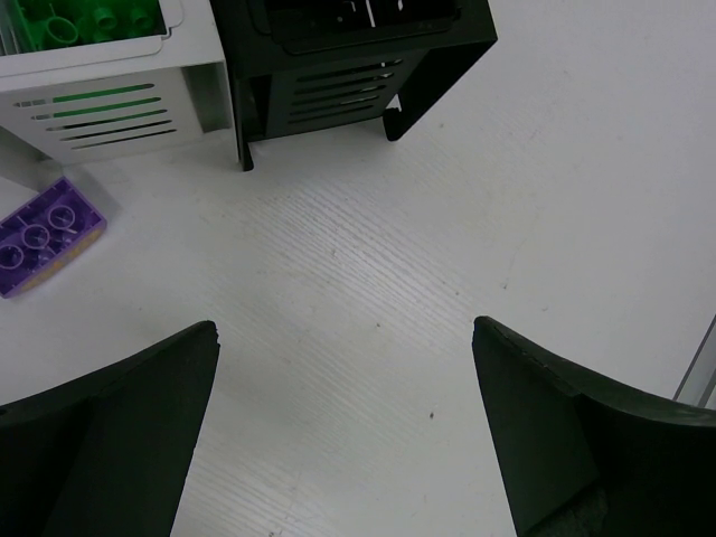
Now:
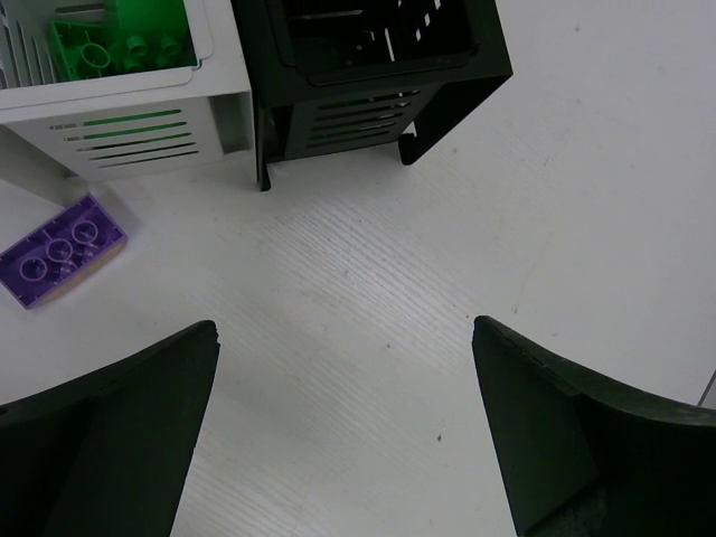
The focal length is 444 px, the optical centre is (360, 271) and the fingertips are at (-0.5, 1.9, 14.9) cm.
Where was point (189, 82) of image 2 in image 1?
[159, 51]
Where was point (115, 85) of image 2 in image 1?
[82, 56]
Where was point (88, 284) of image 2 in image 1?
[67, 271]
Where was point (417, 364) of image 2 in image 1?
[408, 342]
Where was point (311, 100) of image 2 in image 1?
[289, 69]
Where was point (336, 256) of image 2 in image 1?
[322, 236]
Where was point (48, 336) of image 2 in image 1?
[29, 325]
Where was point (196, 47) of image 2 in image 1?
[165, 15]
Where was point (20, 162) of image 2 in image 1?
out of view
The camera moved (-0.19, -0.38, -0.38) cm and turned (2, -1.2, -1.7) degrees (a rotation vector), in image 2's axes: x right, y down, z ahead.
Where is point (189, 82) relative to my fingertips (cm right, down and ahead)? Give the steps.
In image 1: (159, 51)
Lens distortion: small
With the camera's turn undone = (159, 51) rotated by (-2, 1.2, 1.7) degrees = (179, 66)
Disparity in y = 66 - 82 = -16 px
Pixels from centre = 66 - 271 = -205 px
Depth = (focal length × move down - pixels from centre × move ahead) / disparity = (444 × (-0.38) - (-205) × (-0.38)) / (-16) = (-168.72 - 77.9) / (-16) = -246.62 / (-16) = 15.4 cm
Right of the camera ≈ -6.0 cm
Down from the camera ≈ -6.7 cm
Offset = (right, down, depth) - fingertips = (-6.0, -6.7, 15.4) - (-0.5, 1.9, 14.9) = (-5.5, -8.6, 0.5) cm
Between the fingers? no
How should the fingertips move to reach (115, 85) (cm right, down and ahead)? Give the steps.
In image 1: (82, 56)
Lens distortion: small, but there's too little parallax to triangulate reliably
Estimated depth ≈ 14.9 cm
Right of the camera = (x - centre x) × depth / focal length = (115 - 360) × 14.9 / 444 = -8.2 cm
Down from the camera = (y - centre y) × depth / focal length = (85 - 271) × 14.9 / 444 = -6.2 cm
Offset = (right, down, depth) - fingertips = (-8.2, -6.2, 14.9) - (-0.5, 1.9, 14.9) = (-7.7, -8.1, 0.0) cm
Between the fingers? no
